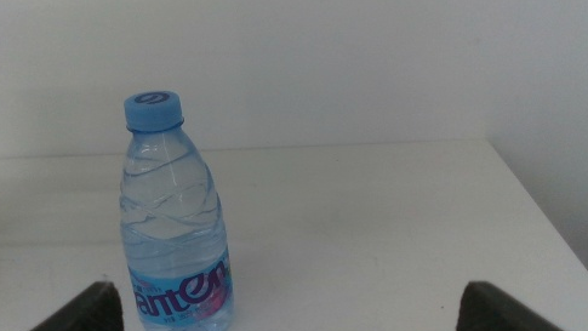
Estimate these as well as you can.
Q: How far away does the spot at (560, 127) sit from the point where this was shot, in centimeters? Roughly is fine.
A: About 65 centimeters
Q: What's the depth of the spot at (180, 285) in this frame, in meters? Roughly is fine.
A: About 0.33 meters
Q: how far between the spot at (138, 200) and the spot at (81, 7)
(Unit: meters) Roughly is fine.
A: About 0.35 meters
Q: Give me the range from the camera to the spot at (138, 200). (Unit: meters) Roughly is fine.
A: About 0.31 meters
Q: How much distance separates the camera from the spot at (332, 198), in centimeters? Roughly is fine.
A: About 54 centimeters
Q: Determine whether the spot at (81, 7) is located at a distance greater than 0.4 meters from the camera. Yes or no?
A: Yes
